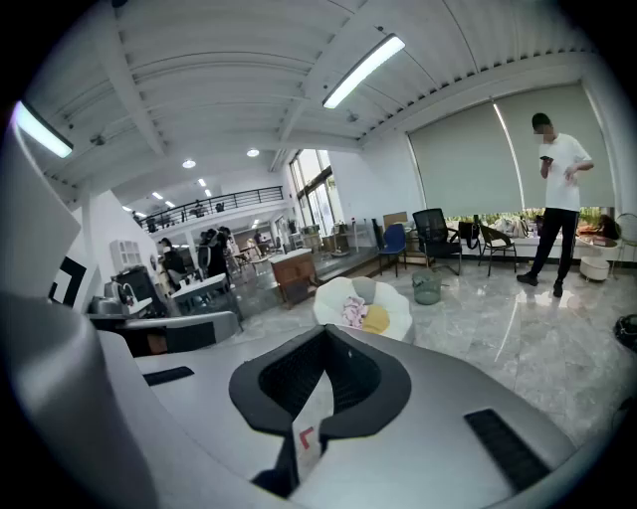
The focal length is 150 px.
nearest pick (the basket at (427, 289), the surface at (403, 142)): the basket at (427, 289)
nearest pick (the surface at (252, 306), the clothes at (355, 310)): the clothes at (355, 310)
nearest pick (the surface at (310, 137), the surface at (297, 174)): the surface at (310, 137)
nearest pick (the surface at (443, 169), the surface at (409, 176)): the surface at (443, 169)
